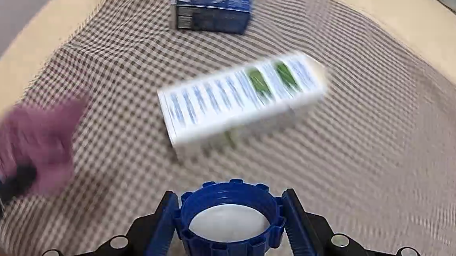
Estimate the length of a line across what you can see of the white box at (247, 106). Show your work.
Physical size ≈ 8.2 cm
Endpoints: (236, 66), (256, 134)
Size in pixels = √((256 - 236)² + (134 - 66)²) = 71 px
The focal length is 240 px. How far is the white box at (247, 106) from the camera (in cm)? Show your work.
Distance = focal length · physical size / size in pixels = 240 · 8.2 / 71 = 27.7 cm
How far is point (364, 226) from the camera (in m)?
0.293
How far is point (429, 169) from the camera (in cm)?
33.6
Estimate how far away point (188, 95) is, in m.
0.260
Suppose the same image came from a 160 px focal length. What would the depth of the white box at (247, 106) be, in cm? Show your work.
Distance = focal length · physical size / size in pixels = 160 · 8.2 / 71 = 18.5 cm
